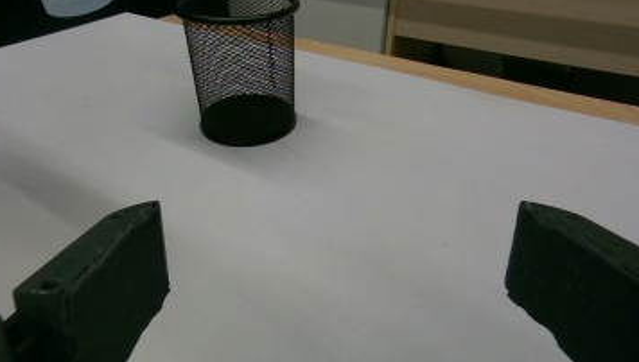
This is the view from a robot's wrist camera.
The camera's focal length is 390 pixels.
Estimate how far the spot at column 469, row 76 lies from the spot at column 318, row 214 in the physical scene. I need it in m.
0.322
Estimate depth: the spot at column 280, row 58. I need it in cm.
28.6
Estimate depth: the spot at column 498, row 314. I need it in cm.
19.2
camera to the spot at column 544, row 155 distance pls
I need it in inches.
12.0
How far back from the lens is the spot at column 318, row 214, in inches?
9.8
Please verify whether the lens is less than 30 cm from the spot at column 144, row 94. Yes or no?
no
